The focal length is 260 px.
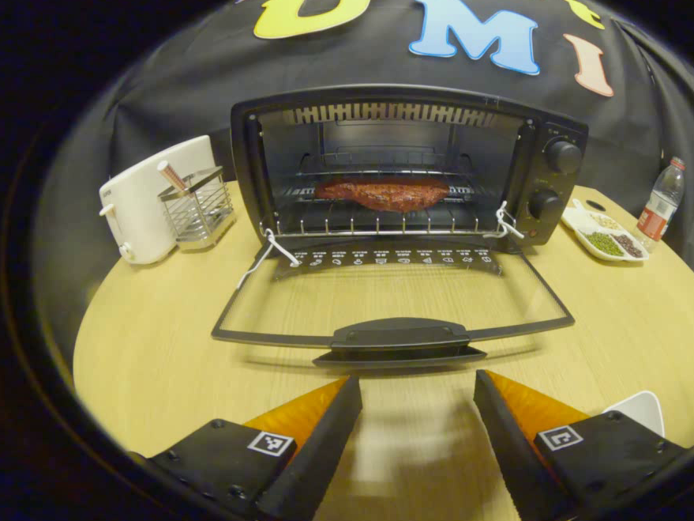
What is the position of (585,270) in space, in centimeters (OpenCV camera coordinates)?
(29.8, 1.4, 21.4)

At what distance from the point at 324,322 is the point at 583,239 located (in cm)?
37.2

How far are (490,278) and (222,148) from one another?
27.53 inches

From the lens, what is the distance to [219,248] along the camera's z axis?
0.36 metres

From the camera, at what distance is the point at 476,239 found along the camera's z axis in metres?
0.25

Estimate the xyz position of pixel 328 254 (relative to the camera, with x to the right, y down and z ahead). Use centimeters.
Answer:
(-2.0, -0.7, 27.2)

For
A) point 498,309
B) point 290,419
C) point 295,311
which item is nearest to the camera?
point 290,419

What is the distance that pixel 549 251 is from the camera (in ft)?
0.84

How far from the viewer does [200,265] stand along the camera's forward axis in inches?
13.11

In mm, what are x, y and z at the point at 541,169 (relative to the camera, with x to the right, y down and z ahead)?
(179, -104, 174)

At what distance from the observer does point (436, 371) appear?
163mm

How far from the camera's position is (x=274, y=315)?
0.755 ft

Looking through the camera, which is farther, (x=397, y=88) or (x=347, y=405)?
(x=397, y=88)

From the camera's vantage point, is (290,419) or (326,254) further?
(326,254)

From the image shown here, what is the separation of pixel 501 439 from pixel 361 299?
0.18 metres

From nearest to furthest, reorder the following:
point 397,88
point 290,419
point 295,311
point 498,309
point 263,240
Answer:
point 290,419, point 397,88, point 498,309, point 295,311, point 263,240

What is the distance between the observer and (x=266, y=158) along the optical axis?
0.24m

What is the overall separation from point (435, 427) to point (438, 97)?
28.0cm

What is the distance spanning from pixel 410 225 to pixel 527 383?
0.677 feet

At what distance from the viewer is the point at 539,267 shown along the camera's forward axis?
23.6 cm

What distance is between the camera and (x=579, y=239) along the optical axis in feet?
0.85

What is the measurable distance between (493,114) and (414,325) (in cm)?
21.0

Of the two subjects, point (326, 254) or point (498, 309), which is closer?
point (498, 309)
